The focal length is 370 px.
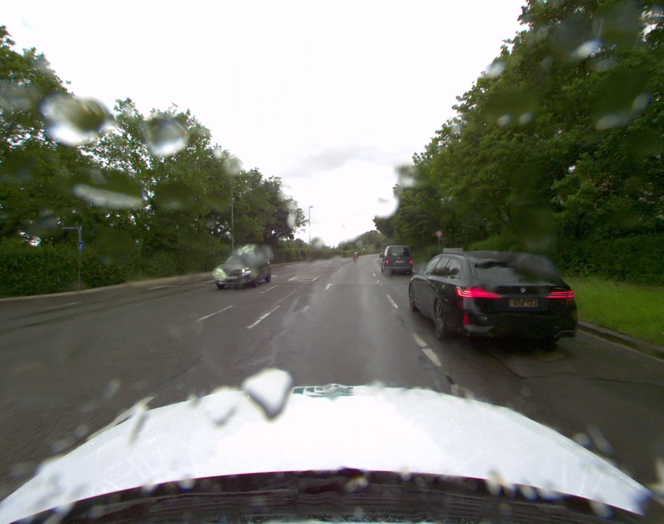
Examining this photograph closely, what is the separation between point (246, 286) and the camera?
52.2ft

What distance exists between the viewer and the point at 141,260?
24379 millimetres

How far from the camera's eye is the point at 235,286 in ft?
51.8

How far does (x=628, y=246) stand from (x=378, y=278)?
34.5 feet

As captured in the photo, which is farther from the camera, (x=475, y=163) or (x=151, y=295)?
(x=475, y=163)

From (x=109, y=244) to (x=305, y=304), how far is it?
54.3ft

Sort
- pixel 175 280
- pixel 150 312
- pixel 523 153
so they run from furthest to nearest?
pixel 175 280 > pixel 523 153 > pixel 150 312

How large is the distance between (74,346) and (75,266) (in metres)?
16.0

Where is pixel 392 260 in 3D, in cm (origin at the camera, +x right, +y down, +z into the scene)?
(360, -12, 2239)

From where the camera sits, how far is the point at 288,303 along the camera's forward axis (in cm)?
1098

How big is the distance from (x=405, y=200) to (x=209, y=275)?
70.6 ft

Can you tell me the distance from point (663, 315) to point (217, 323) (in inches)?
307

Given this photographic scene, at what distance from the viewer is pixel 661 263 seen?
37.5ft

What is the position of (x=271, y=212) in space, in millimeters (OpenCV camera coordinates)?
(-8189, -6548, 48647)

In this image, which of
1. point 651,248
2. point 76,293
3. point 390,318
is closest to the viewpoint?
point 390,318

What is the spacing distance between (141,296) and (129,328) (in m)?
7.24

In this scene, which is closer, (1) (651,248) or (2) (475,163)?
(1) (651,248)

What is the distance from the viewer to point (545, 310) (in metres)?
5.12

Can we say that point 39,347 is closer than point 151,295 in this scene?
Yes

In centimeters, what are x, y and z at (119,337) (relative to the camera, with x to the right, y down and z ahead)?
(-393, 137, 667)

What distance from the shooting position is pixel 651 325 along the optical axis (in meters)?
5.96

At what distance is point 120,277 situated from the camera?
20.5 metres

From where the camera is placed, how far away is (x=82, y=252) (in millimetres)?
19556
